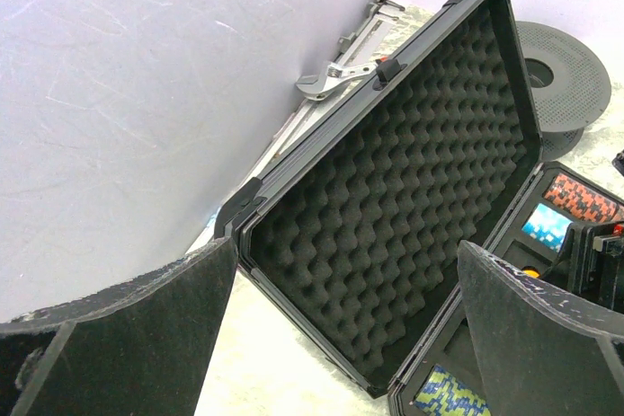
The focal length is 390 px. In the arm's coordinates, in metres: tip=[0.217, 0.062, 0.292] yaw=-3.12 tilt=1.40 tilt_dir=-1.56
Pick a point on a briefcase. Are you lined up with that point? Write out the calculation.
Briefcase: pixel (336, 120)
Where the gripper would land if lowered vertically: (339, 338)
Gap right in the picture ≈ -0.008 m
Gap up in the picture ≈ 0.124 m
Picture right, in the arm's axes = (cos(yaw), sin(yaw)) = (cos(-3.12), sin(-3.12)) = (-1.000, -0.022)
Picture up, in the arm's axes = (-sin(yaw), cos(yaw)) = (0.022, -1.000)
Move = gap right * picture right + gap up * picture up = -0.008 * (-1.000, -0.022) + 0.124 * (0.022, -1.000) = (0.011, -0.124) m
Goal = tip + move = (0.217, 0.062) + (0.011, -0.124) = (0.228, -0.062) m
Length of the move = sqrt(0.011^2 + (-0.124)^2) = 0.124 m
Lined up (within 0.02 m)? 0.124 >= 0.02, so no
